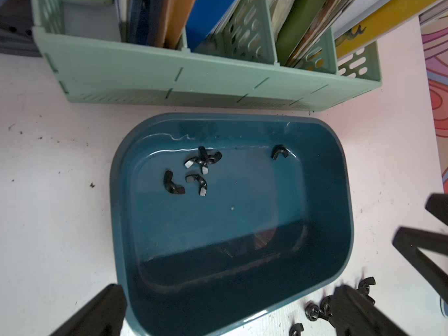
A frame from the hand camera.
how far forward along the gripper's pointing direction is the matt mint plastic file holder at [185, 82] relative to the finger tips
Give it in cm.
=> Around 13.3 cm to go.
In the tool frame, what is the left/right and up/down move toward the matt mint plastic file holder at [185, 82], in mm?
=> It's 35 mm left and 69 mm up in the gripper's frame.
